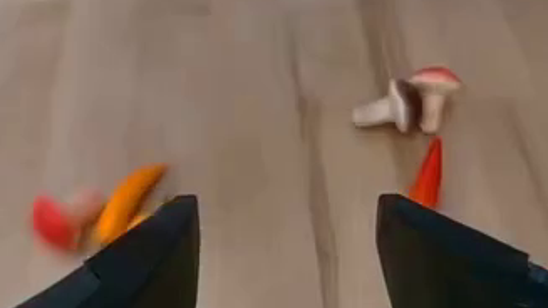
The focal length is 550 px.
left or right from the jaws to the red pepper at (429, 176): Right.
the mushroom at (433, 79) lateral offset from the jaws: 3.6 inches to the right.
the mushroom at (433, 79) distance along gripper axis: 7.3 inches.
end effector advance needed to reach the red pepper at (429, 176): 6.0 inches.
